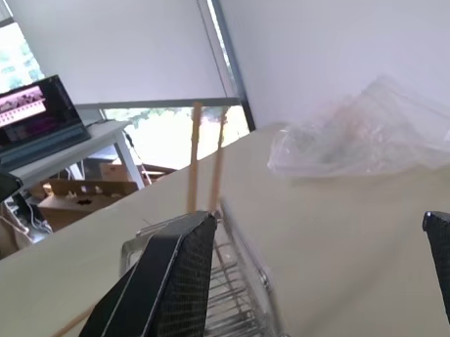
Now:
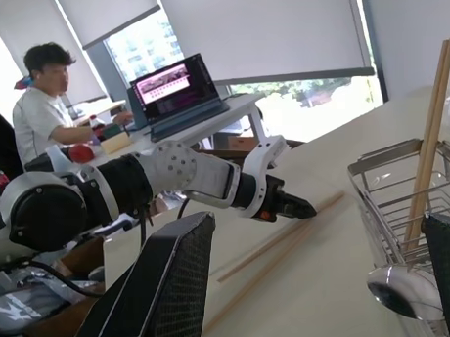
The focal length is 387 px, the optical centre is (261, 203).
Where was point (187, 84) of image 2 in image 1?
[43, 109]
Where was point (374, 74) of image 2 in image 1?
[238, 104]
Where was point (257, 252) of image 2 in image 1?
[71, 325]
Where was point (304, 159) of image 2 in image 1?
[149, 203]
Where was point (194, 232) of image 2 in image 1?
on the gripper
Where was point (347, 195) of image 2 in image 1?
hidden
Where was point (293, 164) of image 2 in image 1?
[137, 208]
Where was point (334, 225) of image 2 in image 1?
hidden
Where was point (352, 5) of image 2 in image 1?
[210, 36]
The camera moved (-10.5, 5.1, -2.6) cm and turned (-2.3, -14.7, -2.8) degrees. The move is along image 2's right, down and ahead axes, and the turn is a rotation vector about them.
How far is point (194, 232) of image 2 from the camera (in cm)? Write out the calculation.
In image 1: it moves with the camera, so can't triangulate
Depth: about 8.3 cm
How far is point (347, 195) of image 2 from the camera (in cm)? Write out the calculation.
In image 1: hidden, so can't triangulate
Depth: about 59.3 cm
